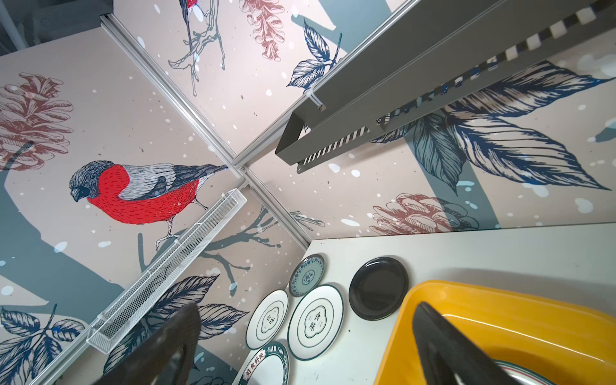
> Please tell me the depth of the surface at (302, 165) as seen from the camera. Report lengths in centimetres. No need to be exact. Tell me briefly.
The range from the camera to the surface at (302, 165) is 43 centimetres.
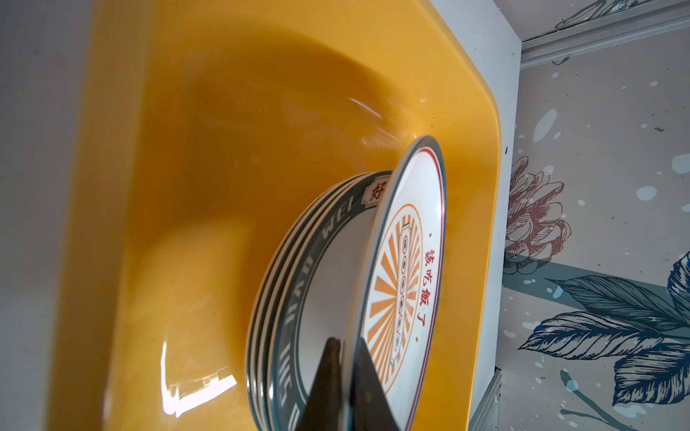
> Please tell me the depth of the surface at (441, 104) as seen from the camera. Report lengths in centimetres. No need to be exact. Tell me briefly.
The range from the camera to the surface at (441, 104) is 19 centimetres.
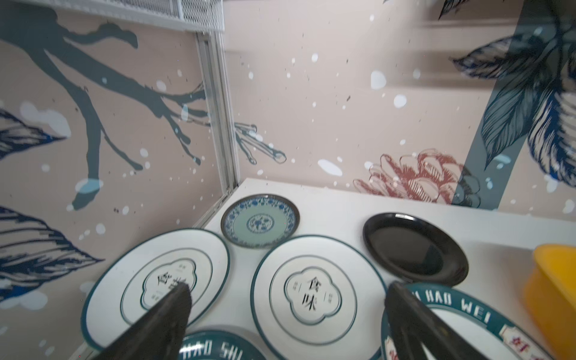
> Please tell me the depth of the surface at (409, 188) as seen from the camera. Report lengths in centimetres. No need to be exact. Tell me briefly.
The range from the camera to the surface at (409, 188) is 48 centimetres.
